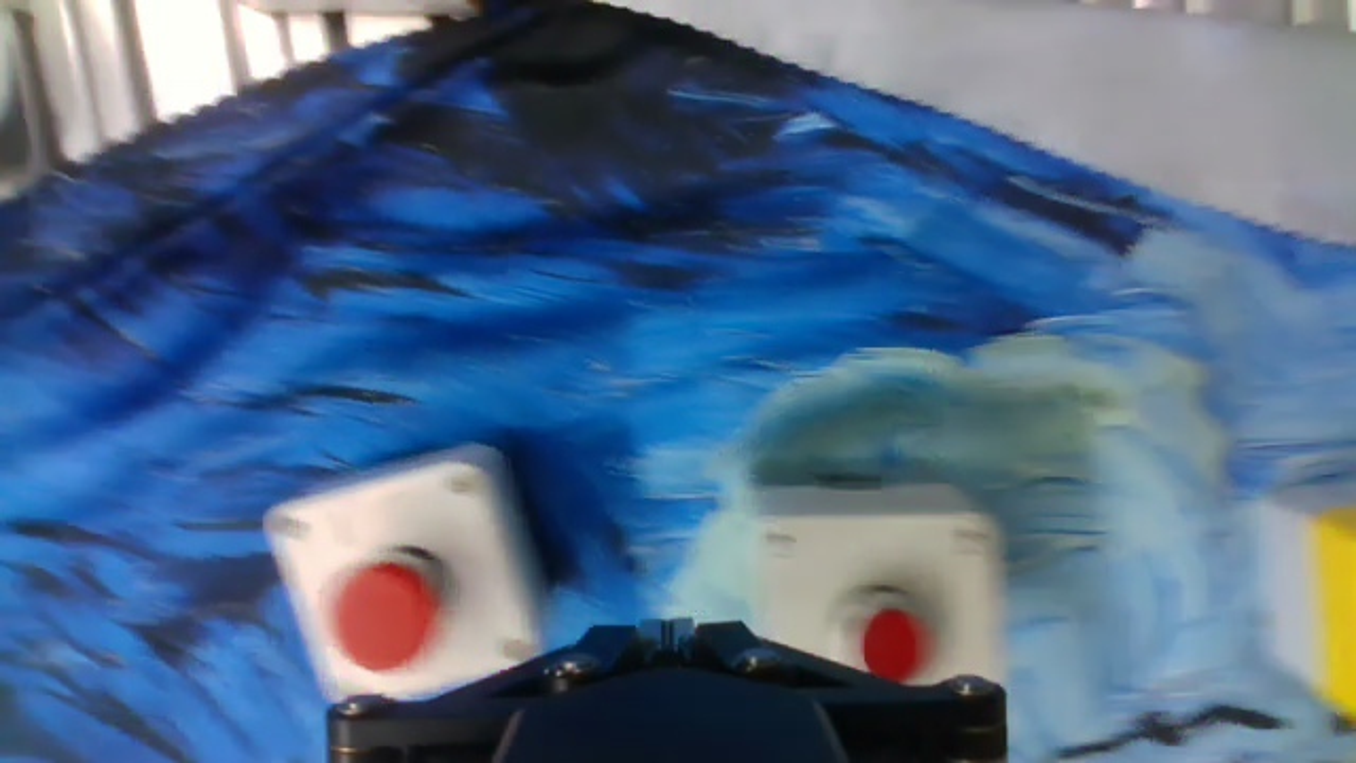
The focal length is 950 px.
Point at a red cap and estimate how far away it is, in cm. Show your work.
Position in the image: (388, 602)
Endpoints: (359, 664), (408, 566)
Size in the image = √((408 - 359)² + (664 - 566)²) = 110 px
True size ≈ 3.4 cm
Distance from the camera = focal length × true size / size in the image = 950 × 3.4 / 110 = 29.4 cm
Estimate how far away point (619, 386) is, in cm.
37.8
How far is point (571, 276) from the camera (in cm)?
37.1
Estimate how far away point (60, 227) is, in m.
0.323
